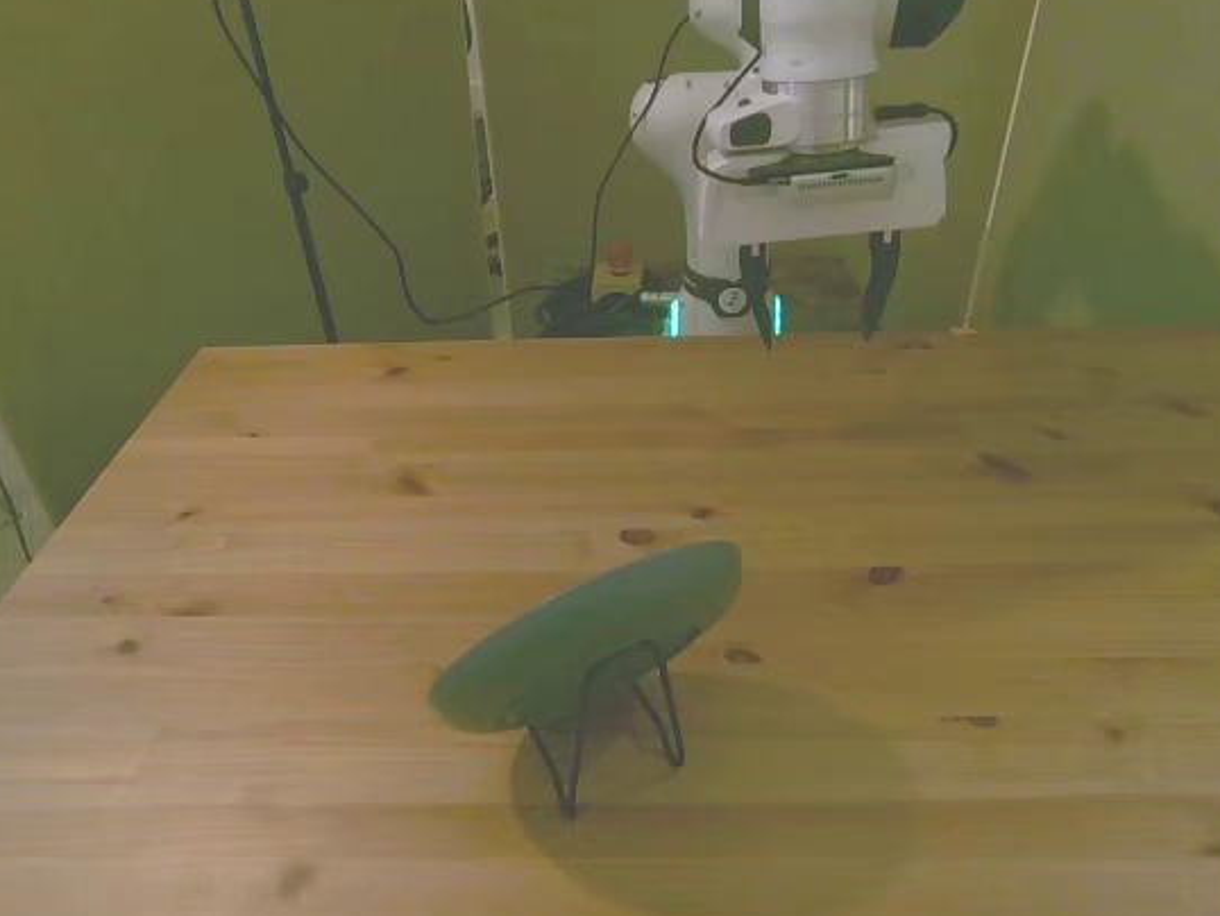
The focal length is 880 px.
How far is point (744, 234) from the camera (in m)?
0.71
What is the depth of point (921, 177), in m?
0.68
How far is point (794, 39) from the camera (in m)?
0.62
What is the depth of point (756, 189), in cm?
69.2
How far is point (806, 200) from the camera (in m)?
0.69
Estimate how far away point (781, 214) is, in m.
0.70
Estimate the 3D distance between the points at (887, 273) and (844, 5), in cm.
21.9
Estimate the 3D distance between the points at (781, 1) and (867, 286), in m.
0.24
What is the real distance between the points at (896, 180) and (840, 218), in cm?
5.1
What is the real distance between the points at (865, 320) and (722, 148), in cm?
20.8
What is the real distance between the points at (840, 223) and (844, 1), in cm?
16.7
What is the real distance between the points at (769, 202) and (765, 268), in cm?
5.7
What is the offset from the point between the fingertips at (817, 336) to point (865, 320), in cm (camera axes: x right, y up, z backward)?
3.9, 1.3, 0.8
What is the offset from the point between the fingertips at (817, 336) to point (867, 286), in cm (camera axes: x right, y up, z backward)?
3.5, 4.0, 2.7
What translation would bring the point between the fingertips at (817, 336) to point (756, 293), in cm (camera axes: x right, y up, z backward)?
-5.9, 3.4, 2.9
